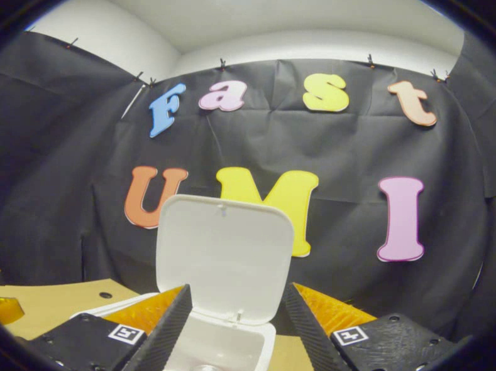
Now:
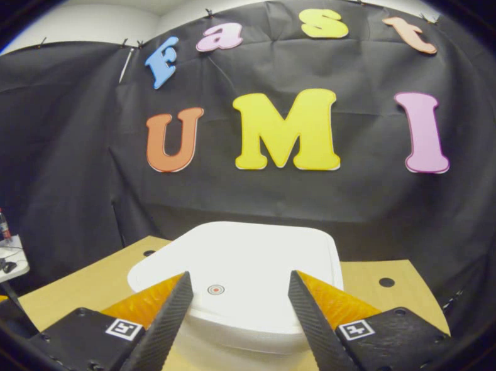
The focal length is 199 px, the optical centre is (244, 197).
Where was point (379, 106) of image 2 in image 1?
[361, 193]
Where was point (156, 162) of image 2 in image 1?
[132, 213]
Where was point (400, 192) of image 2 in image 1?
[369, 278]
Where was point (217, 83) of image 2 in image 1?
[208, 147]
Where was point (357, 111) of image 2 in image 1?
[337, 198]
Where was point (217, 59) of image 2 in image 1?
[214, 121]
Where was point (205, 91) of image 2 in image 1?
[194, 153]
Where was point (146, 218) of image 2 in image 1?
[110, 262]
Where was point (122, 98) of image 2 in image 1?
[119, 136]
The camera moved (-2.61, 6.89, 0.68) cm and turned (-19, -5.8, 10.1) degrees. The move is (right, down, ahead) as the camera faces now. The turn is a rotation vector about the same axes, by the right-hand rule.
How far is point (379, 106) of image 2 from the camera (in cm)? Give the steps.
Match in image 1: (361, 193)
Lens distortion: too large to triangulate
Depth ≈ 44.5 cm
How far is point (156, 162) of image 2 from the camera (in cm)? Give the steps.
Match in image 1: (132, 213)
Lens distortion: too large to triangulate
Depth ≈ 81.1 cm
